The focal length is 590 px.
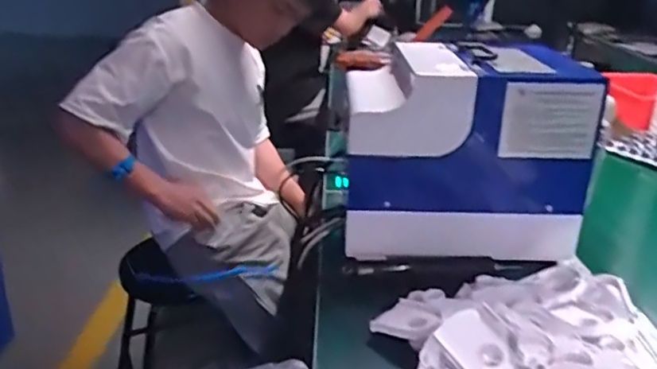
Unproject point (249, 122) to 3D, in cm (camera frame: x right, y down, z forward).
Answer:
(-17.1, -13.5, 126.6)

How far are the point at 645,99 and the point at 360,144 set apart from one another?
3.253 feet

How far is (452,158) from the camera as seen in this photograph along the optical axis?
0.787 meters

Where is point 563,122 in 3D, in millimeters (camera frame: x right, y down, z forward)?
(293, -77, 731)

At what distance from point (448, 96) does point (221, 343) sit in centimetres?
111.3

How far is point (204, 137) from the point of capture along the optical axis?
112.7 cm

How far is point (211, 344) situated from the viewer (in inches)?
63.35

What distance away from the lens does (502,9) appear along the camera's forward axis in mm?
2670

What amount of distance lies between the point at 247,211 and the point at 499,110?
2.020 ft

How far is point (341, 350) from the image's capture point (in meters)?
0.792

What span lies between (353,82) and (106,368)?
121.8 cm

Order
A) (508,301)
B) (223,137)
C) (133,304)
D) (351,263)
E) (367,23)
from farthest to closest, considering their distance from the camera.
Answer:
(367,23) > (133,304) > (223,137) > (351,263) > (508,301)

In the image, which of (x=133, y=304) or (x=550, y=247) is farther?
(x=133, y=304)

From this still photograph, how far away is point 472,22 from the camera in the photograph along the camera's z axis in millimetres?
2691

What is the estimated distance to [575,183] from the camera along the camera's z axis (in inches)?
30.53

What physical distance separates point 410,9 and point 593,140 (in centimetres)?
203.6

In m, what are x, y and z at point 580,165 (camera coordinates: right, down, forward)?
(0.327, -0.024, 0.761)

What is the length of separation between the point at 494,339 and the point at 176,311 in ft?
3.619

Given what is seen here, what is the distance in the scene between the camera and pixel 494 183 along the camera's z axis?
2.629 feet

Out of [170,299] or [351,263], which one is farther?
[170,299]

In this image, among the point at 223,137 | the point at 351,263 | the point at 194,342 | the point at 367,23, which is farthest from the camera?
the point at 367,23

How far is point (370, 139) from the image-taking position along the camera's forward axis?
0.762 metres
